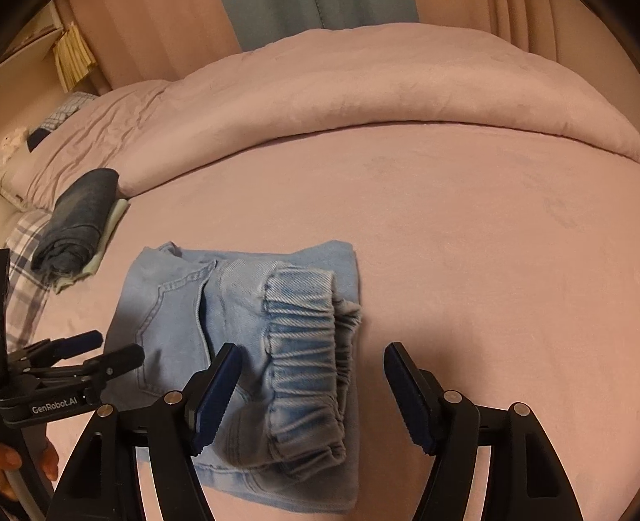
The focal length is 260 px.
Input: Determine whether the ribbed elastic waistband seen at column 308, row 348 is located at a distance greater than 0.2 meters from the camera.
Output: no
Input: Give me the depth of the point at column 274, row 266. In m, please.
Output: Somewhere near 0.130 meters.
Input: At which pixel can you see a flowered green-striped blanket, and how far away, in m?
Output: I don't see any flowered green-striped blanket in this image.
